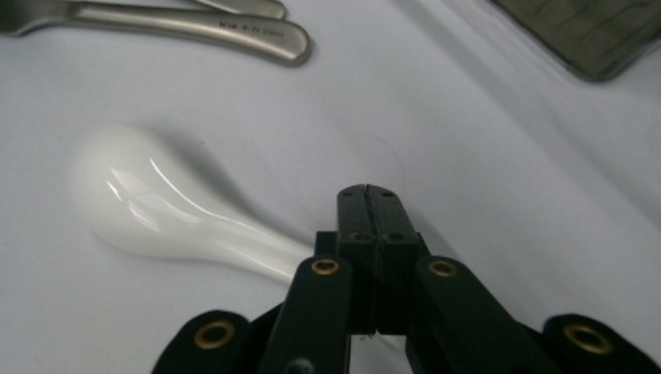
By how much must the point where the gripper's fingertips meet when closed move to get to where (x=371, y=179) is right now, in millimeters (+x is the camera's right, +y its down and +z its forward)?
(6, -9, 9)

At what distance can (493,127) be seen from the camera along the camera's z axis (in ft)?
0.408

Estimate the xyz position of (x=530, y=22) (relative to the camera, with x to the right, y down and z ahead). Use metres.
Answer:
(0.078, -0.064, 0.131)

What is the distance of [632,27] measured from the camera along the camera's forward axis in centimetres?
12.4

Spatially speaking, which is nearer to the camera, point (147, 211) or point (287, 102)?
point (147, 211)

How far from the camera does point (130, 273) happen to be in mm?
117

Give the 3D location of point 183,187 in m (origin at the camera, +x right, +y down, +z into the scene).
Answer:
(-0.044, 0.000, 0.102)

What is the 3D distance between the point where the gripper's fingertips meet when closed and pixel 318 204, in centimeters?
1.5

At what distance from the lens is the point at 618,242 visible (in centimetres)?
10.8

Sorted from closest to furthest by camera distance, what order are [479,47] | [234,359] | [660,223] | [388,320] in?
[234,359] → [388,320] → [660,223] → [479,47]

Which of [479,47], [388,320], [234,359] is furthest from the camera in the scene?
[479,47]

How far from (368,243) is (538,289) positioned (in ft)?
0.226

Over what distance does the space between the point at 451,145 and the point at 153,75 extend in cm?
12.6

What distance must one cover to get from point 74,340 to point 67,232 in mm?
38

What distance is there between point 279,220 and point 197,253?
3.0 centimetres

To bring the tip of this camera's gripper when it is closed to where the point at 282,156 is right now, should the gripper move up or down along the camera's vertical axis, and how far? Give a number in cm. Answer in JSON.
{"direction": "up", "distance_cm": 1.8}

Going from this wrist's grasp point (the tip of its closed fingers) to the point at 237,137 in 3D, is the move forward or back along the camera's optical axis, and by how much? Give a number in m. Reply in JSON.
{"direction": "forward", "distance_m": 0.019}

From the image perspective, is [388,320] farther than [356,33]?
No

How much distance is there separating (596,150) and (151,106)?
170mm

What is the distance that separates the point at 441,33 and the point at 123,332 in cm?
16.2

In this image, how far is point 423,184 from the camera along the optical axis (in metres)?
0.119

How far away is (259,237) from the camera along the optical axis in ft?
0.341

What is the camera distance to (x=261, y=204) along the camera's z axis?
122mm

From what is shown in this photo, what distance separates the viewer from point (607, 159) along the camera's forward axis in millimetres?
117

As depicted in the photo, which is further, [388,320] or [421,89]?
[421,89]

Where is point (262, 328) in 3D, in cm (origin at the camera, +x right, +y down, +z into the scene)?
(-1.2, 2.4, 5.8)

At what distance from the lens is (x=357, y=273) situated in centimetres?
7.2
